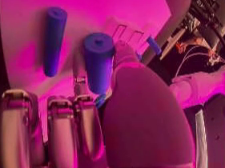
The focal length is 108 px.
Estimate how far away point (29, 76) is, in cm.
9.4
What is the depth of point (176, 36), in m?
1.302
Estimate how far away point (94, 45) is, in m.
0.111
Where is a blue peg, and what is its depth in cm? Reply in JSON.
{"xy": [54, 39], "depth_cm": 7.4}
